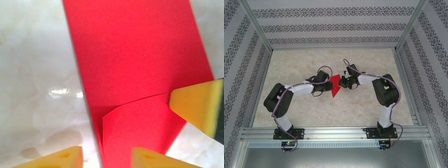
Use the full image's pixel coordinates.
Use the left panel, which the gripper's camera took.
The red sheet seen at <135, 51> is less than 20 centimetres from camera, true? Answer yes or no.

yes

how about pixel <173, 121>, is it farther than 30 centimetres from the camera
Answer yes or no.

no

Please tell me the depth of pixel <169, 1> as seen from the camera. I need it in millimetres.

Depth: 152 millimetres.

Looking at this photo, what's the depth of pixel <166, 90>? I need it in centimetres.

Its depth is about 15.0 centimetres.

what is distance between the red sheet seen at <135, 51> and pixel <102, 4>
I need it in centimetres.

Best guess: 4.2 centimetres.

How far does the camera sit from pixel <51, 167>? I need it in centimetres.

6.8 centimetres from the camera.

